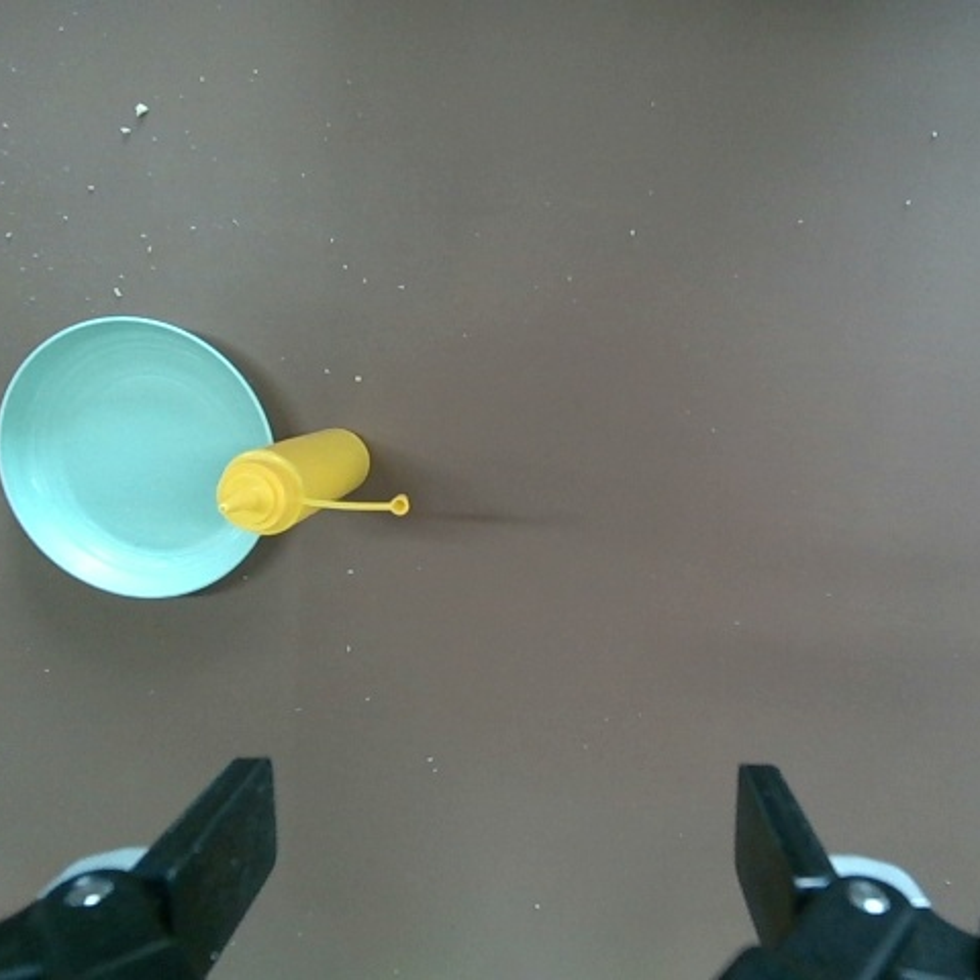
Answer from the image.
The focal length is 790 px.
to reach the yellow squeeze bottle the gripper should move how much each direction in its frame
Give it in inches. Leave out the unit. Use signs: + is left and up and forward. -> [5.6, 1.3, 10.5]
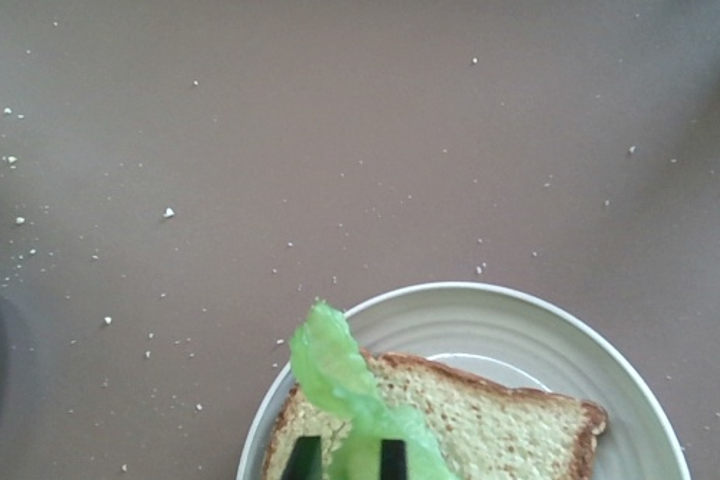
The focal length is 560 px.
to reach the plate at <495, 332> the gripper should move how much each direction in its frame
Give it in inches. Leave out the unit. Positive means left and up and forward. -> [-2.4, 0.8, 4.0]
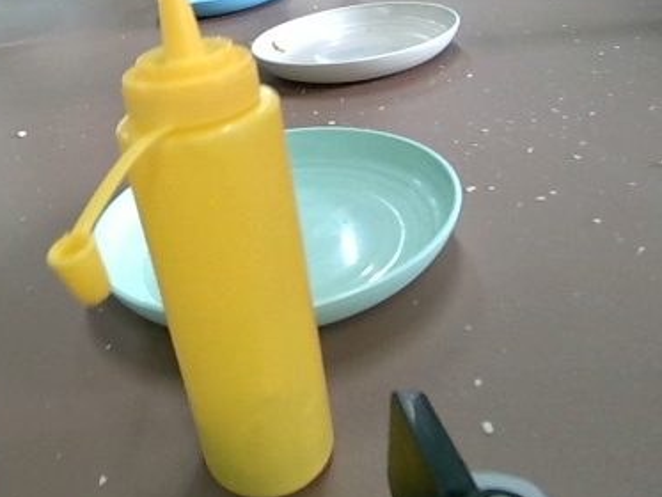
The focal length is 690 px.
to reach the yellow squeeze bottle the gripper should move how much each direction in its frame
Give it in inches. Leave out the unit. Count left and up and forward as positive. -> [-0.1, 2.2, 1.0]
